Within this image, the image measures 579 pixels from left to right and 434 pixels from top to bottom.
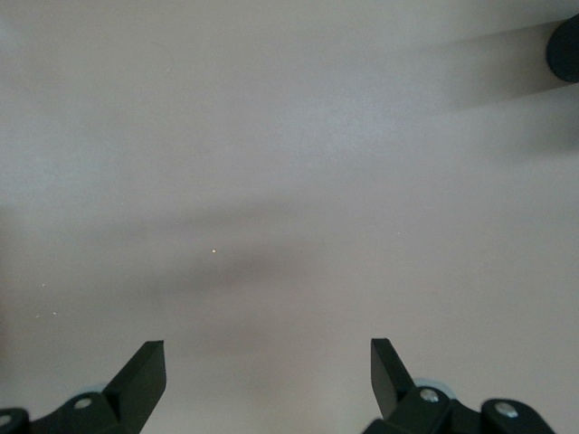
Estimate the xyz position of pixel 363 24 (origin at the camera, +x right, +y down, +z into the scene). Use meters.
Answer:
(0.109, -0.295, 0.529)

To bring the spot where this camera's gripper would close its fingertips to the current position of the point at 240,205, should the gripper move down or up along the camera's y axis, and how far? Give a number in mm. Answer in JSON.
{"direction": "up", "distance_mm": 81}

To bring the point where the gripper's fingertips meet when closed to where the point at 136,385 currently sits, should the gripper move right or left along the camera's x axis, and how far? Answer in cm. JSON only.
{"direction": "left", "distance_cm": 4.3}

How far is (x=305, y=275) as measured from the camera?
595 millimetres

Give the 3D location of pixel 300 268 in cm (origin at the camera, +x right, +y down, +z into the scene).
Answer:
(1.5, 8.4, 59.4)

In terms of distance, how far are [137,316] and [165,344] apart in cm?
6.8

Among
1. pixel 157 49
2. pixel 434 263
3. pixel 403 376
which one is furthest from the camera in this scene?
pixel 434 263

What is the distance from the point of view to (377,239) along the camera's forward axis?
0.582 meters

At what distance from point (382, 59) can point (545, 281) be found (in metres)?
0.459

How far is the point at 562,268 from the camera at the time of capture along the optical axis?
0.582m

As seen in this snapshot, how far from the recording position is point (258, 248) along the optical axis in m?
0.590

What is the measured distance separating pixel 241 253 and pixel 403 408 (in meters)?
0.504

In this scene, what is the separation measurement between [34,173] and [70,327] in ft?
0.908

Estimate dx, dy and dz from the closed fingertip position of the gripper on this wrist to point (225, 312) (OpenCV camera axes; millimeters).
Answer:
(-104, 104, 446)

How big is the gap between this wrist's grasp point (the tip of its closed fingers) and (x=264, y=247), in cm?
42.7

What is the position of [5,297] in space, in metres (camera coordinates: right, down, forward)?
(-0.507, 0.141, 0.614)

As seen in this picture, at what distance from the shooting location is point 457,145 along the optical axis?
554 mm

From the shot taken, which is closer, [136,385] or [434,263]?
[136,385]

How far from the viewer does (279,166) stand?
56.7 centimetres

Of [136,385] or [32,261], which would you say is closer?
[136,385]

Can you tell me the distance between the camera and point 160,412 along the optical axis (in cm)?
64.4

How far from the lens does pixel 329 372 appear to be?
2.046 ft

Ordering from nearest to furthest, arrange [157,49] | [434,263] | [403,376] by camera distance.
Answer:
[403,376], [157,49], [434,263]

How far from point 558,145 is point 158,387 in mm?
655

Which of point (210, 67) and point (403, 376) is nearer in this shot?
point (403, 376)

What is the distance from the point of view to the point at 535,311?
23.47 inches

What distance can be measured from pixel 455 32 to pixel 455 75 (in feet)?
0.207
